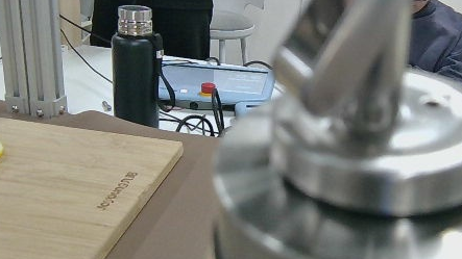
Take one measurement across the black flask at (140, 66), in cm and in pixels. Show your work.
Real size ≈ 6.9 cm
Opposite edges: (113, 66), (159, 66)
Apparent size = 159 - 113 = 46 px
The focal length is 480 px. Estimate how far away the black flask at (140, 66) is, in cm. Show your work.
Depth = focal length * real size / apparent size = 480 * 6.9 / 46 = 72.0 cm
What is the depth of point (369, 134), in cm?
15.0
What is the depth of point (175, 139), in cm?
59.9
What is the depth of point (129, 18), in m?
0.728
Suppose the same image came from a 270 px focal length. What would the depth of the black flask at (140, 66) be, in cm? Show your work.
Depth = focal length * real size / apparent size = 270 * 6.9 / 46 = 40.5 cm
